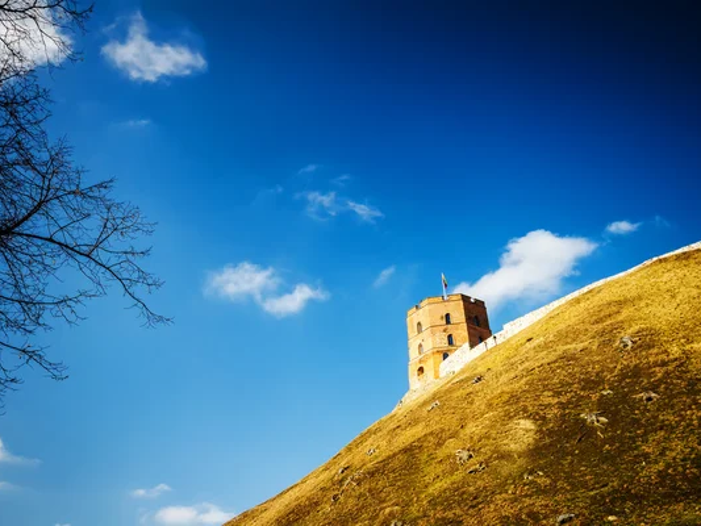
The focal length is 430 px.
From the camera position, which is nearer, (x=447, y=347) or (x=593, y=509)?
(x=593, y=509)

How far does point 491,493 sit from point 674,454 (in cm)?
590

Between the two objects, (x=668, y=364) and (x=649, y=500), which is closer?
(x=649, y=500)

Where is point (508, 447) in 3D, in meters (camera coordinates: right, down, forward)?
(6.70, 7.87, 18.61)

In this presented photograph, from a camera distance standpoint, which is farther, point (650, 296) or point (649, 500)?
point (650, 296)

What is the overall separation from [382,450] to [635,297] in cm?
1944

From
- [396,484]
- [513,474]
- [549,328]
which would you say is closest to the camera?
[513,474]

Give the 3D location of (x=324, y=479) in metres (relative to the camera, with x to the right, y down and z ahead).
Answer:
(-1.93, 15.79, 31.40)

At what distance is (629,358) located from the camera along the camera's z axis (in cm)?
2109

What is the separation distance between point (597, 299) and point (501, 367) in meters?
9.64

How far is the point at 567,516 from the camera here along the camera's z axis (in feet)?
41.2

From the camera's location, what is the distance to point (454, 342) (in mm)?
54822

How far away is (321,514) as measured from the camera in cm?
2345

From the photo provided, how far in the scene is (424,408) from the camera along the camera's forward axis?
33364 millimetres

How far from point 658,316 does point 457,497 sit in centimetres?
1603

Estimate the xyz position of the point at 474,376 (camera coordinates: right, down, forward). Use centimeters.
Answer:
(942, 870, 3332)

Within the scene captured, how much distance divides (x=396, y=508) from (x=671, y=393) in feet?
39.0

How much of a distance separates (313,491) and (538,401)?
54.7ft

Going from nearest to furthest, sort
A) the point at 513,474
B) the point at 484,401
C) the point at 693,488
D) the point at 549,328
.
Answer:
the point at 693,488 → the point at 513,474 → the point at 484,401 → the point at 549,328

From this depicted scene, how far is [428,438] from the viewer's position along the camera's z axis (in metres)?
25.4

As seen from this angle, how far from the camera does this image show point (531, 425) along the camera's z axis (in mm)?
19511

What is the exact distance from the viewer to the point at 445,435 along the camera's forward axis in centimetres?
2427

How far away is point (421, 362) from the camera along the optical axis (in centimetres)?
5557
